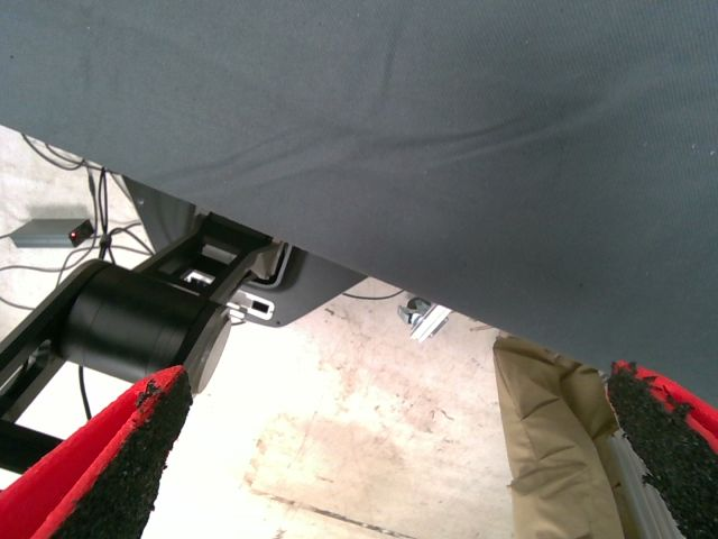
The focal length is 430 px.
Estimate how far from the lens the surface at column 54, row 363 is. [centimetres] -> 47.8 cm
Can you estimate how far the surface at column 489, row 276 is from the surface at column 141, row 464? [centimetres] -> 17.6 cm
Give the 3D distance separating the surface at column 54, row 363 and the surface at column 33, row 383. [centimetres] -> 3.0 cm
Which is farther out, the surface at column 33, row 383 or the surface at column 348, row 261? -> the surface at column 33, row 383
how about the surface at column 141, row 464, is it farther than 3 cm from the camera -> yes
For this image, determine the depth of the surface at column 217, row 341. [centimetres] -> 52.9 cm
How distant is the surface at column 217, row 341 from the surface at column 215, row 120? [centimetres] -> 39.4 cm
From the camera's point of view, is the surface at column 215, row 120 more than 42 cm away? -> no
